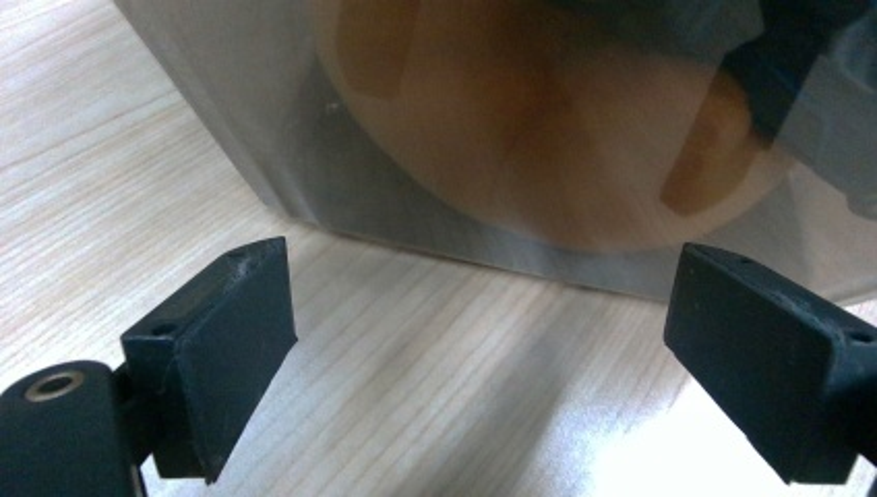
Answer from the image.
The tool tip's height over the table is 0.03 meters.
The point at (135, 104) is 0.00 meters above the table.
